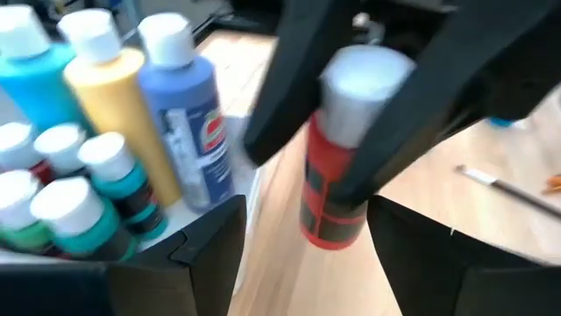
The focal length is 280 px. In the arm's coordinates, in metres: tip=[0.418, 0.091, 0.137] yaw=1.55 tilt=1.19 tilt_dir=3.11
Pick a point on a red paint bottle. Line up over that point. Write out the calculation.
Red paint bottle: at (20, 157)
Spot straight below the gripper: (309, 210)
Error right in the image ≈ -0.181 m
Error up in the image ≈ 0.069 m
Image right, in the arm's axes = (cos(yaw), sin(yaw)) = (cos(1.55), sin(1.55)) = (0.021, 1.000)
Image up, in the arm's axes = (-sin(yaw), cos(yaw)) = (-1.000, 0.021)
Move = error right × image right + error up × image up = -0.181 × (0.021, 1.000) + 0.069 × (-1.000, 0.021) = (-0.073, -0.180) m
New position = tip + move = (0.418, 0.091) + (-0.073, -0.180) = (0.345, -0.089) m
Length of the move = √((-0.073)² + (-0.180)²) = 0.194 m
Lined up to begin with (within 0.02 m)? 0.194 ≥ 0.02, so no
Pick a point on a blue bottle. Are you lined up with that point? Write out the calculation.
Blue bottle: at (176, 75)
Spot straight below the gripper: (309, 210)
Error right in the image ≈ -0.075 m
Error up in the image ≈ 0.095 m
Image right, in the arm's axes = (cos(yaw), sin(yaw)) = (cos(1.55), sin(1.55)) = (0.021, 1.000)
Image up, in the arm's axes = (-sin(yaw), cos(yaw)) = (-1.000, 0.021)
Move = error right × image right + error up × image up = -0.075 × (0.021, 1.000) + 0.095 × (-1.000, 0.021) = (-0.097, -0.073) m
New position = tip + move = (0.418, 0.091) + (-0.097, -0.073) = (0.321, 0.018) m
Length of the move = √((-0.097)² + (-0.073)²) = 0.121 m
Lined up (within 0.02 m)? 0.121 ≥ 0.02, so no
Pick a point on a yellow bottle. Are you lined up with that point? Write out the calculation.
Yellow bottle: at (102, 70)
Spot straight below the gripper: (309, 210)
Error right in the image ≈ -0.124 m
Error up in the image ≈ 0.100 m
Image right, in the arm's axes = (cos(yaw), sin(yaw)) = (cos(1.55), sin(1.55)) = (0.021, 1.000)
Image up, in the arm's axes = (-sin(yaw), cos(yaw)) = (-1.000, 0.021)
Move = error right × image right + error up × image up = -0.124 × (0.021, 1.000) + 0.100 × (-1.000, 0.021) = (-0.103, -0.122) m
New position = tip + move = (0.418, 0.091) + (-0.103, -0.122) = (0.315, -0.031) m
Length of the move = √((-0.103)² + (-0.122)²) = 0.160 m
Lined up (within 0.02 m)? 0.160 ≥ 0.02, so no
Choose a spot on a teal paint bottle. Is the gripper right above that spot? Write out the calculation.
Teal paint bottle: at (119, 179)
Spot straight below the gripper: (309, 210)
Error right in the image ≈ -0.119 m
Error up in the image ≈ 0.065 m
Image right, in the arm's axes = (cos(yaw), sin(yaw)) = (cos(1.55), sin(1.55)) = (0.021, 1.000)
Image up, in the arm's axes = (-sin(yaw), cos(yaw)) = (-1.000, 0.021)
Move = error right × image right + error up × image up = -0.119 × (0.021, 1.000) + 0.065 × (-1.000, 0.021) = (-0.067, -0.118) m
New position = tip + move = (0.418, 0.091) + (-0.067, -0.118) = (0.351, -0.027) m
Length of the move = √((-0.067)² + (-0.118)²) = 0.136 m
Lined up (within 0.02 m)? 0.136 ≥ 0.02, so no
